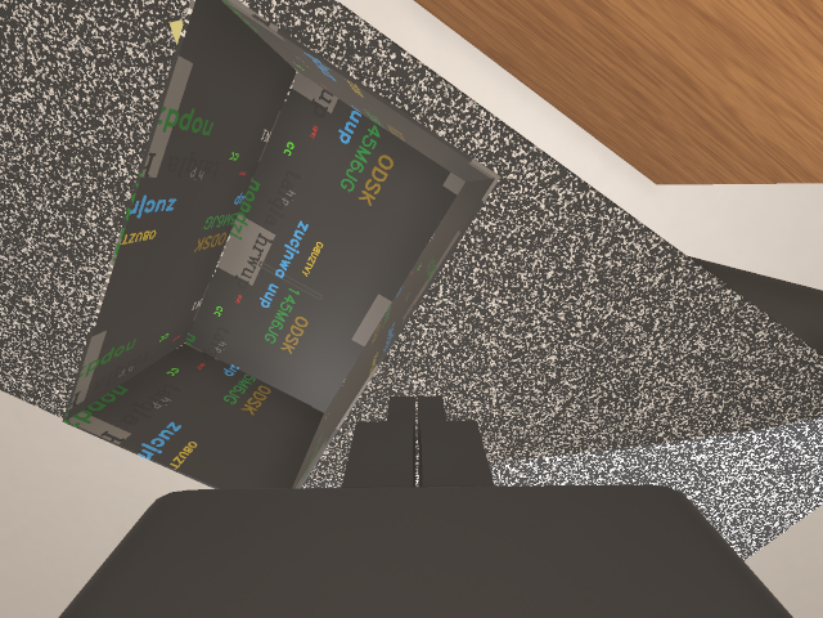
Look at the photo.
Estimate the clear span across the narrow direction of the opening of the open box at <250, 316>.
16 cm

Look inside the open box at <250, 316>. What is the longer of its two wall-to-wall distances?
28 cm

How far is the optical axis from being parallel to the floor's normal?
19°

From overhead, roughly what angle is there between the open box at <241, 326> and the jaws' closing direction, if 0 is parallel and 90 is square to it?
58°

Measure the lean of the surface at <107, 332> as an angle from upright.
0°

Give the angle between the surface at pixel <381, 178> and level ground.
0°

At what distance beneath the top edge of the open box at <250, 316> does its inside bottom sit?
13 cm

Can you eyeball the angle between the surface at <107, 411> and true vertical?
0°

